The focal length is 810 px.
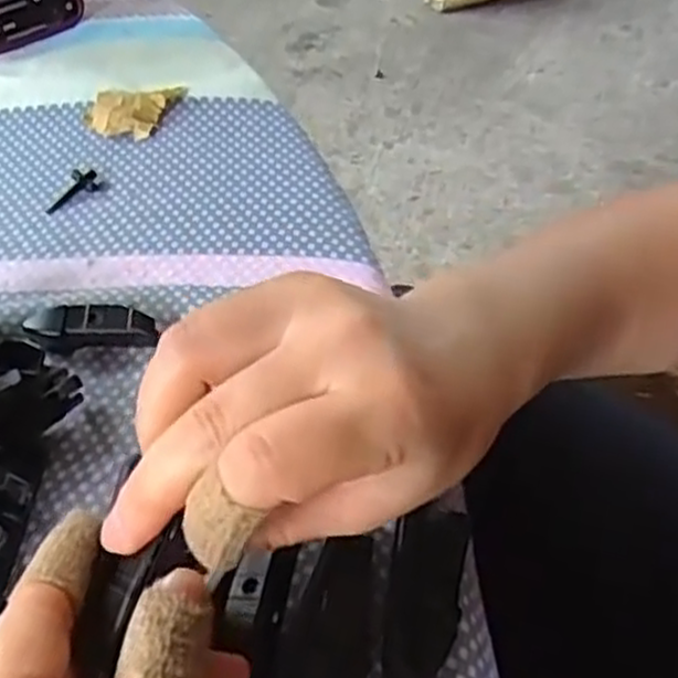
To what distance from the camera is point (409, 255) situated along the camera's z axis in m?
1.406

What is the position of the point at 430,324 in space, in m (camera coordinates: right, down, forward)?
(0.026, -0.005, 0.242)

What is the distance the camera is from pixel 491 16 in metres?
1.789

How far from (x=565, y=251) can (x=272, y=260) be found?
11.9 centimetres

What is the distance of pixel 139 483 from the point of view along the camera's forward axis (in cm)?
20.2

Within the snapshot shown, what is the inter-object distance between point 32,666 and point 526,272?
8.04 inches

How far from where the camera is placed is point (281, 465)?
183 millimetres

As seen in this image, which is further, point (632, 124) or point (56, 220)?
point (632, 124)

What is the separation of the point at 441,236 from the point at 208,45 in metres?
1.019

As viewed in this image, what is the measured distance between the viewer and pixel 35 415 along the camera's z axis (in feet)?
0.980

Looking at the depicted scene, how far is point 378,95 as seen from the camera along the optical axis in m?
1.667

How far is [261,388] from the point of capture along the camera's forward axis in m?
0.197

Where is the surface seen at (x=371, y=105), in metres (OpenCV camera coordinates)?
(0.068, -0.485, 1.655)

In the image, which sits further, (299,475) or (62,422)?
(62,422)

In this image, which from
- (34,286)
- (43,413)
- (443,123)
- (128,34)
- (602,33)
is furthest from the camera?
(602,33)

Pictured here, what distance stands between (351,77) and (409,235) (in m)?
0.471

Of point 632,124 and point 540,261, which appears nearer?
point 540,261

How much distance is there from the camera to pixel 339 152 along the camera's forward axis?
157.5 centimetres

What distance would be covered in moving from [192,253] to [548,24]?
1.632 m

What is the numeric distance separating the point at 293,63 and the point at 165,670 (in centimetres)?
167.8

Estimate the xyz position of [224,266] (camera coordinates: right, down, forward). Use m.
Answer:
(-0.050, -0.031, 0.348)

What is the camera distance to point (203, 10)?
186.3 cm

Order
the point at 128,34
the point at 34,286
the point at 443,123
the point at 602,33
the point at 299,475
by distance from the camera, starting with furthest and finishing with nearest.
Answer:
the point at 602,33, the point at 443,123, the point at 128,34, the point at 34,286, the point at 299,475
